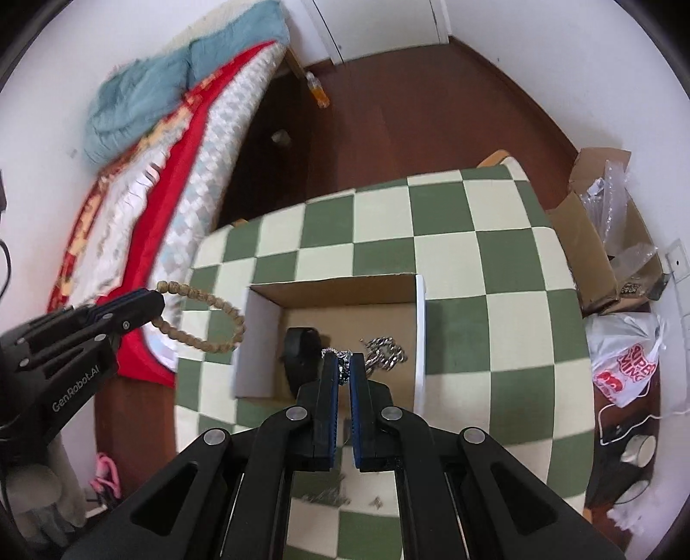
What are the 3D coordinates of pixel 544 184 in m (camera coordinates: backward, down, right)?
(-0.673, -0.383, 0.704)

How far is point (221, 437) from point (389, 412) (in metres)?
0.05

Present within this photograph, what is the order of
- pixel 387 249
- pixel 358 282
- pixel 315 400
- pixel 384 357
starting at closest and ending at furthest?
pixel 315 400
pixel 358 282
pixel 384 357
pixel 387 249

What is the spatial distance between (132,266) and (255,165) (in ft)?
3.17

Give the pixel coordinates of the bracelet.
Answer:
(202, 316)

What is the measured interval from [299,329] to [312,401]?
6.75 inches

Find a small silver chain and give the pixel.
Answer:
[340,356]

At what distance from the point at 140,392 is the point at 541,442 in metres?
1.46

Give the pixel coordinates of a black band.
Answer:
(302, 349)

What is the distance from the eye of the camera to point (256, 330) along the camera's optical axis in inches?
10.65

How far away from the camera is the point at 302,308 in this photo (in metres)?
0.31

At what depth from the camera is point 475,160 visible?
78.8 cm

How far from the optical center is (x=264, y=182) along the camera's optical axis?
110.0cm

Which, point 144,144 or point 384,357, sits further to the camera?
point 144,144

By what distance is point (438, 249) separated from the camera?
0.917 ft

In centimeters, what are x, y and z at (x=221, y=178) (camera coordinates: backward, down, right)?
(-55.6, -27.9, -29.5)

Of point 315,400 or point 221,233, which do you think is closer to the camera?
point 315,400

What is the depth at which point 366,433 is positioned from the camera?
0.230 ft

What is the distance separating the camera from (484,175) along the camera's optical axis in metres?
0.29

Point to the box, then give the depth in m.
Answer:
(337, 286), 0.245 m

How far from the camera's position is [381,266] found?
0.973 ft
